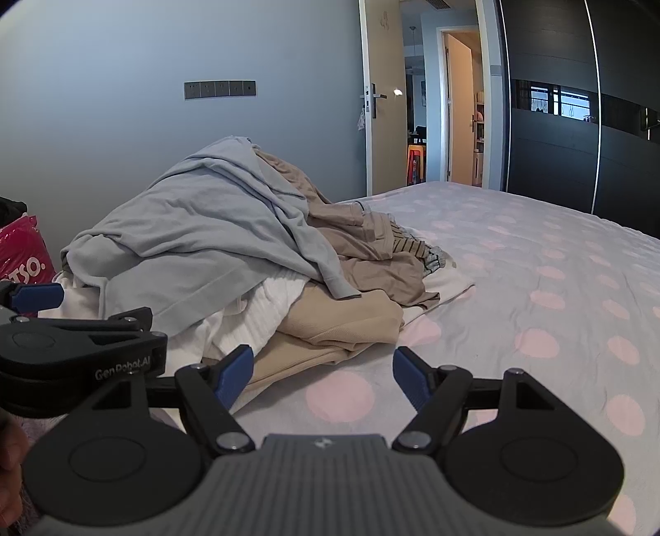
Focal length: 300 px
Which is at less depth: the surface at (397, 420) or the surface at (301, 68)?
surface at (397, 420)

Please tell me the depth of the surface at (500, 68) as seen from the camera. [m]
1.68

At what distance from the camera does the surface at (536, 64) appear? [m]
1.49

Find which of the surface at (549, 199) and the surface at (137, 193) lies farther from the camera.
surface at (549, 199)

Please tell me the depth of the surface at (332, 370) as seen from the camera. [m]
0.35

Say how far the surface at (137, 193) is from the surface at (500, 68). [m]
2.55

